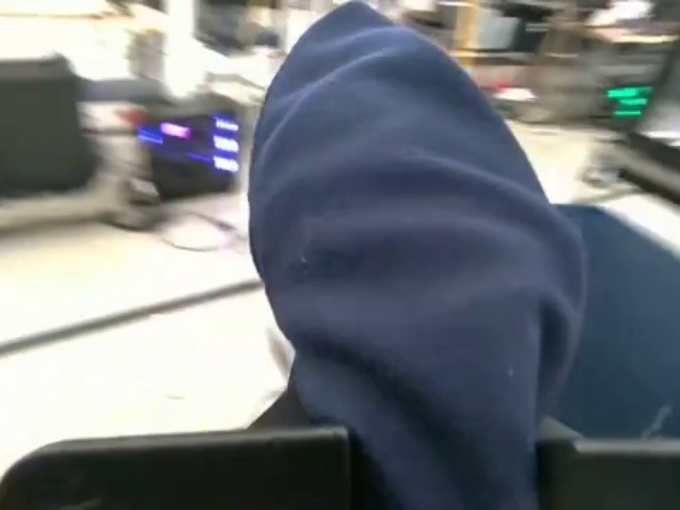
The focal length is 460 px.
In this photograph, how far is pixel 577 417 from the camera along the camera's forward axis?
1.731 feet

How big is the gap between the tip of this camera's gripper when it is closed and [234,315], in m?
1.959

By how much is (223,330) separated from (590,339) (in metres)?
1.608

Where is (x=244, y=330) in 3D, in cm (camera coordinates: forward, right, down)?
(192.3, -40.1, 31.8)

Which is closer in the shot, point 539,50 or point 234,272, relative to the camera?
point 234,272

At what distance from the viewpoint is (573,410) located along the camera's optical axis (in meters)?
0.533

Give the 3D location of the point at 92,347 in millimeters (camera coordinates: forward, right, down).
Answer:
(1717, -936, 351)

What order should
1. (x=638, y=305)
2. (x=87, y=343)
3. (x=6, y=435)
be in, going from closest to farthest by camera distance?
(x=638, y=305)
(x=6, y=435)
(x=87, y=343)

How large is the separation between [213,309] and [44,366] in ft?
2.142

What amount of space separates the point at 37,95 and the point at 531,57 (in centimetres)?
370.9

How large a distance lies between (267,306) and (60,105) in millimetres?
1239

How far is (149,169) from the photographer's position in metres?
2.491

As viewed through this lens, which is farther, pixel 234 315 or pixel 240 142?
pixel 240 142

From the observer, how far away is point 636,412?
1.534 feet

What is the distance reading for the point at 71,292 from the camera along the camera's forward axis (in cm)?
193.4

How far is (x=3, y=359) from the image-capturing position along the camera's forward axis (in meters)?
1.604

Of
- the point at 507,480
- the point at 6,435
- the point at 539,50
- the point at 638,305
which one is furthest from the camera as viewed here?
the point at 539,50

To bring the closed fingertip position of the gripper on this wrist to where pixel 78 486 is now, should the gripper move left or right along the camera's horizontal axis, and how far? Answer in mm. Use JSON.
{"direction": "left", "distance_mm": 30}

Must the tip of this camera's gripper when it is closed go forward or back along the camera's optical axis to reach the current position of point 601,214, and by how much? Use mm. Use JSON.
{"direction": "forward", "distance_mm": 384}

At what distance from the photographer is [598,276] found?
495 millimetres

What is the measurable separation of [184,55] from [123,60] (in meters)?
0.586

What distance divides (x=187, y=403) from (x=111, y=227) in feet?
3.982

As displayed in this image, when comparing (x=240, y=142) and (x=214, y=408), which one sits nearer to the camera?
(x=214, y=408)

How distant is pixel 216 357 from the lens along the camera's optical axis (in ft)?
5.851

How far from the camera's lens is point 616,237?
47.8 cm

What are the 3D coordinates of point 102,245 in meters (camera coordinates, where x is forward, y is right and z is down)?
(2.236, -1.165, -0.045)

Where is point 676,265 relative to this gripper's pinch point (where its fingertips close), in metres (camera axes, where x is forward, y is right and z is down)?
(0.323, 0.309, -0.010)
